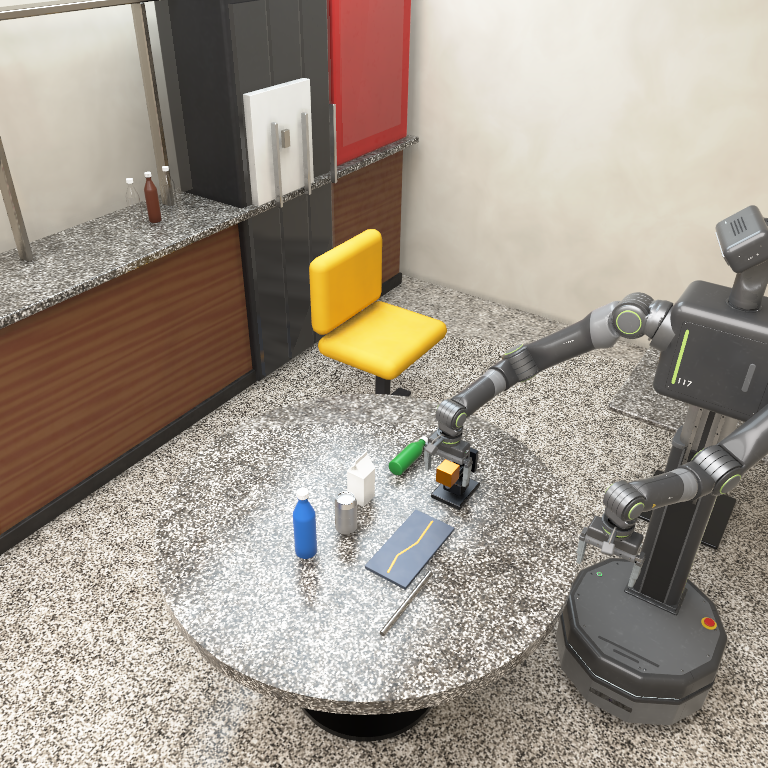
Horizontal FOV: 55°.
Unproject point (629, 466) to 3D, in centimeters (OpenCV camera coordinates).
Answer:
(116.1, 39.0, 348.3)

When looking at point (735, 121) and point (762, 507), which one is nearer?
point (762, 507)

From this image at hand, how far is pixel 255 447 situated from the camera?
2375 millimetres

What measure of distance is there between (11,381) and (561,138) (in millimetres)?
3041

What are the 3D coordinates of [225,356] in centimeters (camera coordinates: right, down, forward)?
(-80.9, -14.0, 376.0)

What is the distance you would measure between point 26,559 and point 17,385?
28.16 inches

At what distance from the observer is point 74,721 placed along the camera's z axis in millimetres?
2385

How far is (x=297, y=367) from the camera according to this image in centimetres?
414.8

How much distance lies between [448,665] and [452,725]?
813mm

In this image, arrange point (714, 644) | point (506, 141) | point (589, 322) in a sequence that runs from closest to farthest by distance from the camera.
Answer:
point (589, 322), point (714, 644), point (506, 141)

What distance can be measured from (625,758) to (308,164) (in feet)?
9.380

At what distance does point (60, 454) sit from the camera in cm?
307.3

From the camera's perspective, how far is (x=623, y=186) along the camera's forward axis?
158.14 inches

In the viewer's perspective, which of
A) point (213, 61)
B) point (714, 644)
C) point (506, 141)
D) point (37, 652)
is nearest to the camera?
point (714, 644)

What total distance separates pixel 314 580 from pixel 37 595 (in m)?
1.464

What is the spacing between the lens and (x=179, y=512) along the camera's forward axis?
6.973 feet

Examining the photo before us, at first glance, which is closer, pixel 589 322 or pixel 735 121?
pixel 589 322

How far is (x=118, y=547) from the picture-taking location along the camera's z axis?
3.010 meters

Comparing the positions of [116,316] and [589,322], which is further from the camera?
[116,316]

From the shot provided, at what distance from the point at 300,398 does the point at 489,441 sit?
1.680m

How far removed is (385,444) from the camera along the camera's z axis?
94.43 inches

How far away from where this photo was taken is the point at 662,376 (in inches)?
73.33

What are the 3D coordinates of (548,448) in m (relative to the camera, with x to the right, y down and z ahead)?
(0.801, 0.314, 3.585)
